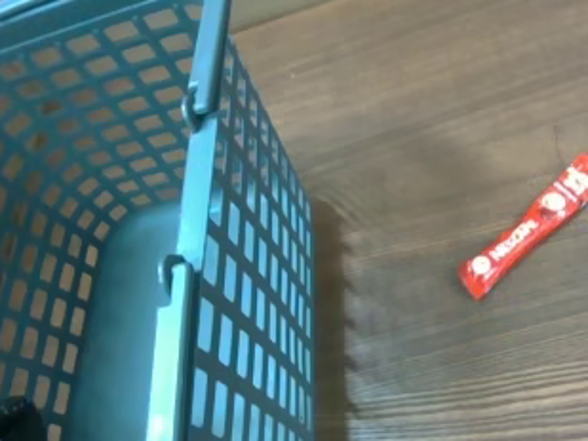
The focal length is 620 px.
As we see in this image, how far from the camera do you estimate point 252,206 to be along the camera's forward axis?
0.40 metres

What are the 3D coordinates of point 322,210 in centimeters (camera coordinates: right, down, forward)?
(3.0, -1.0, 61.4)

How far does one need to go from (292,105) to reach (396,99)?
12.5 centimetres

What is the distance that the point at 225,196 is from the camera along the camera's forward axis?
357 millimetres

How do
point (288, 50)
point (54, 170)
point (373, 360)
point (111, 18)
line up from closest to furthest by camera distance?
1. point (111, 18)
2. point (373, 360)
3. point (54, 170)
4. point (288, 50)

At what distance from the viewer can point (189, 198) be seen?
0.32m

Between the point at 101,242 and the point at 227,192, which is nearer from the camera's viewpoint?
the point at 227,192

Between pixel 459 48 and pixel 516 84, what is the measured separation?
0.278 feet

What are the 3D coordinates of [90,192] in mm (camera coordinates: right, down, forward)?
(-205, -28, 644)

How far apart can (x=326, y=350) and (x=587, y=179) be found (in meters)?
0.27

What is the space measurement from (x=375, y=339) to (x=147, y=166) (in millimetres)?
283

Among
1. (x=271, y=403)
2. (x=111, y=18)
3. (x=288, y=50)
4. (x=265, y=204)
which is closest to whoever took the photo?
(x=271, y=403)

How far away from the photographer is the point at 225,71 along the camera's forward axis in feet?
1.31

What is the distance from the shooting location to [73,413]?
59.1 centimetres

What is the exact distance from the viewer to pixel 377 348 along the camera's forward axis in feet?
1.70

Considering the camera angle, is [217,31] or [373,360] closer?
[217,31]

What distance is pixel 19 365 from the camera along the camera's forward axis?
0.55m

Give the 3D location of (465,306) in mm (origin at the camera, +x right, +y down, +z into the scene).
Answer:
(143, 72, 505)

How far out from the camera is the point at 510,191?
1.771ft

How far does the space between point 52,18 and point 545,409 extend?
1.540 ft

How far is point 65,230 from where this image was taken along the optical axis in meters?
0.64

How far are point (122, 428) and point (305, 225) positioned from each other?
0.24 metres

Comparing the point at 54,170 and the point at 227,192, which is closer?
the point at 227,192
